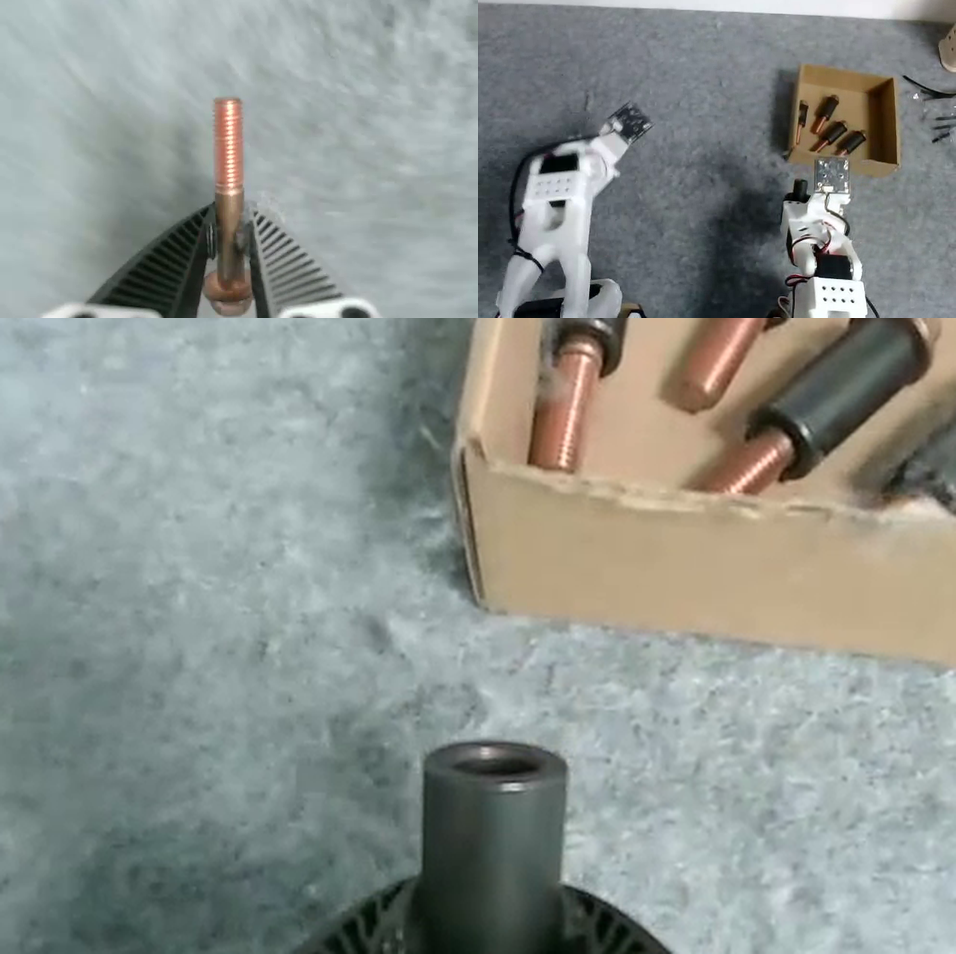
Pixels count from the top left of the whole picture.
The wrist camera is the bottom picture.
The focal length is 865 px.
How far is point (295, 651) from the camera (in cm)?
17.2
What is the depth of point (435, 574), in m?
0.179
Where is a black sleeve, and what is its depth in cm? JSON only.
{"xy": [494, 818], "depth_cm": 10.4}
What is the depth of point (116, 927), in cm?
15.2
